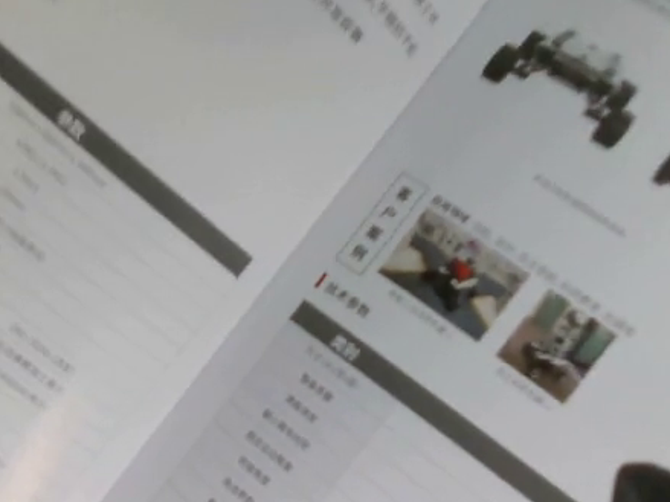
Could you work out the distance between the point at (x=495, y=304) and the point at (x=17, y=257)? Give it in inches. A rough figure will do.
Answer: 5 inches
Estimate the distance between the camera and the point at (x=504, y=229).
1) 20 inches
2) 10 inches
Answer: 2)
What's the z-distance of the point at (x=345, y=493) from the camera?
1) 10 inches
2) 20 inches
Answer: 1)
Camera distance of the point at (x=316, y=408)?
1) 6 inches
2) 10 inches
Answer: 2)
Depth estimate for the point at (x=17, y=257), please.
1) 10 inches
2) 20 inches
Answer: 1)
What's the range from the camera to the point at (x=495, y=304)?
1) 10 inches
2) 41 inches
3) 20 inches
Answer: 1)
